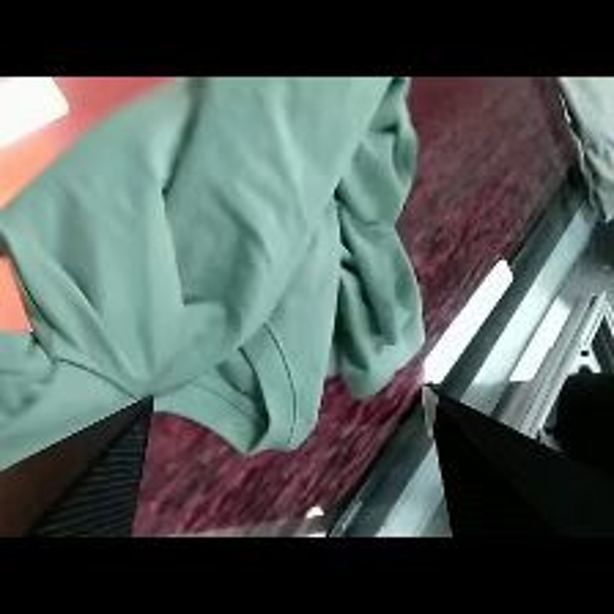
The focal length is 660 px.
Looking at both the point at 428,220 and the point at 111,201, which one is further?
the point at 428,220

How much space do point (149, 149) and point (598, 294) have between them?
2.091ft

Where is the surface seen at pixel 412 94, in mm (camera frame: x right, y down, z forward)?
(117, -207, 608)

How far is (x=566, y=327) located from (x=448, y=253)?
23.9cm

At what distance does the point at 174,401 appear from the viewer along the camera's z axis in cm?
41.2

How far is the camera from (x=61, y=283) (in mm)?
371

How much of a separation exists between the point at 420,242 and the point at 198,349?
0.267 meters

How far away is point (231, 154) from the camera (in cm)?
42.7

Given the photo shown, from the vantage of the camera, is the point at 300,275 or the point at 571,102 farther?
the point at 571,102

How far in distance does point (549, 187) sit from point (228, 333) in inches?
20.27

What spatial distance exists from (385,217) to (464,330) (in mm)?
153

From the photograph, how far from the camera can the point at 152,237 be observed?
1.321 ft

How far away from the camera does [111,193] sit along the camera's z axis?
39.1 cm

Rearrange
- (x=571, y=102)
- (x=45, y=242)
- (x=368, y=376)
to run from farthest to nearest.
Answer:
(x=571, y=102), (x=368, y=376), (x=45, y=242)

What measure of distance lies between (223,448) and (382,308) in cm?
18.1

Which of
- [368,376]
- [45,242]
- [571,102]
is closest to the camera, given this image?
[45,242]

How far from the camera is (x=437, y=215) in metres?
0.618

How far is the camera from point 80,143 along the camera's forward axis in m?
0.387

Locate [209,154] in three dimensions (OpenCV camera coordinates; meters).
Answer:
(-0.049, -0.104, 0.420)

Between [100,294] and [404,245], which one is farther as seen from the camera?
[404,245]

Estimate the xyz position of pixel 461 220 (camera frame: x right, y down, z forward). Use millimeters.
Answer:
(172, -95, 643)

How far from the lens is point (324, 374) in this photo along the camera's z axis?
0.488 meters

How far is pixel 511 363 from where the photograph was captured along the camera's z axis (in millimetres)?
680
